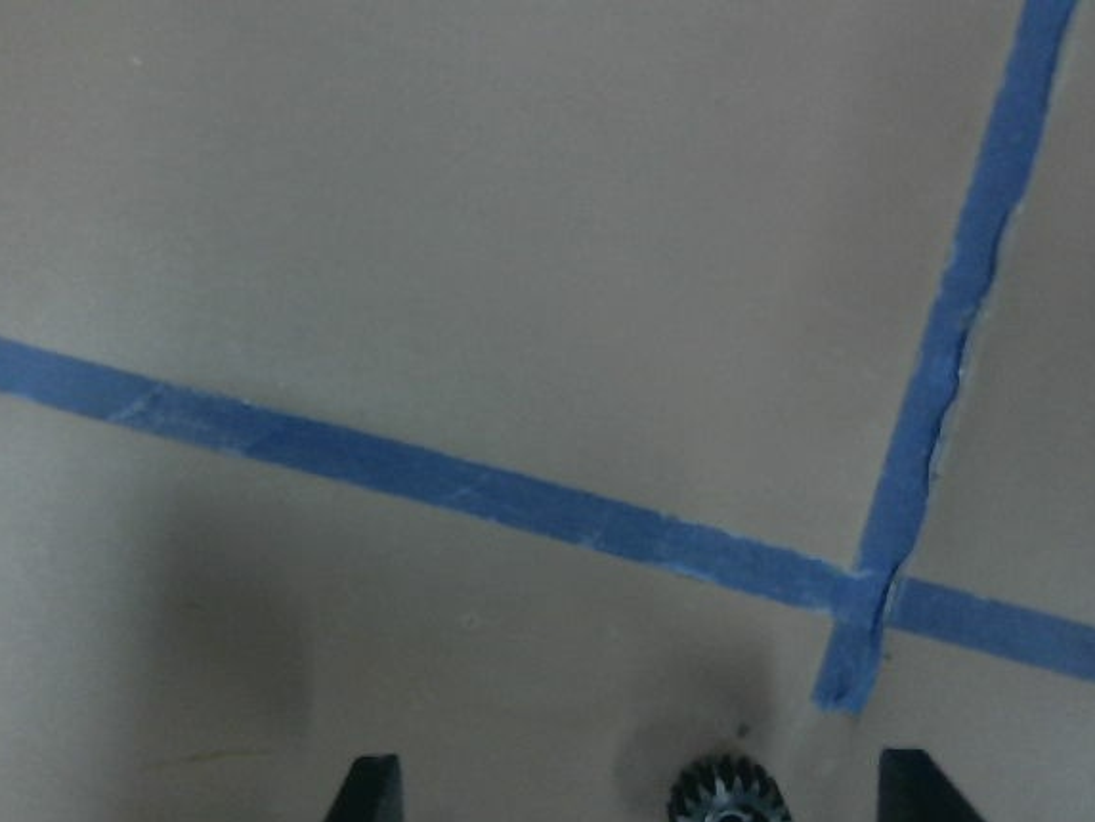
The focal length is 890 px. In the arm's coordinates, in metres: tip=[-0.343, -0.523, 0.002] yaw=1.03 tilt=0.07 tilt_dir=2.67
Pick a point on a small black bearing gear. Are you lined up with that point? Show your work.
Small black bearing gear: at (729, 817)
Going straight down, the gripper lands at: (633, 765)
Gap right in the image ~ 0.017 m
Gap up in the image ~ -0.007 m
Image right, in the arm's axes = (cos(yaw), sin(yaw)) = (cos(1.03), sin(1.03)) = (0.515, 0.857)
Image up, in the arm's axes = (-sin(yaw), cos(yaw)) = (-0.857, 0.515)
Move = gap right * image right + gap up * image up = 0.017 * (0.515, 0.857) + (-0.007) * (-0.857, 0.515) = (0.015, 0.011) m
Target = tip + move = (-0.343, -0.523) + (0.015, 0.011) = (-0.328, -0.512) m
Distance to move = sqrt(0.015**2 + 0.011**2) = 0.019 m
Lined up (within 0.02 m)? 0.019 < 0.02, so yes
